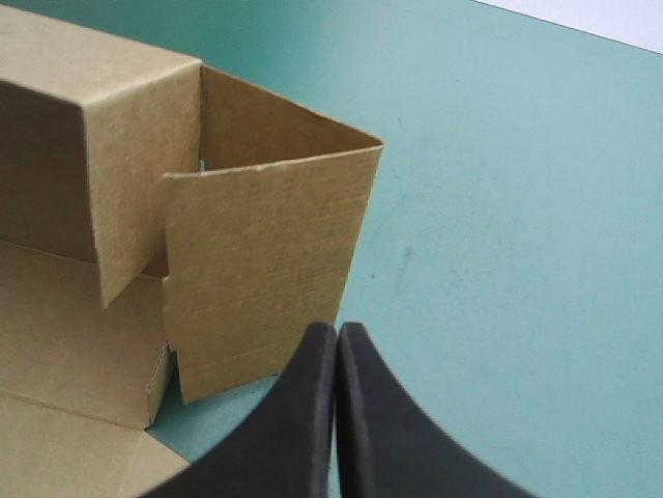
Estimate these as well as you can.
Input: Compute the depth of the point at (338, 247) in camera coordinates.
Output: 11.4 inches
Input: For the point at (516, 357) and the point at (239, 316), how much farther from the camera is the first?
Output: 3.6 inches
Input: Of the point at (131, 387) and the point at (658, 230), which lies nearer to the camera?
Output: the point at (131, 387)
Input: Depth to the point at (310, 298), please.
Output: 12.2 inches
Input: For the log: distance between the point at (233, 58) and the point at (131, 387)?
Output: 12.7 inches
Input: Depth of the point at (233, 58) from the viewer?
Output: 20.2 inches
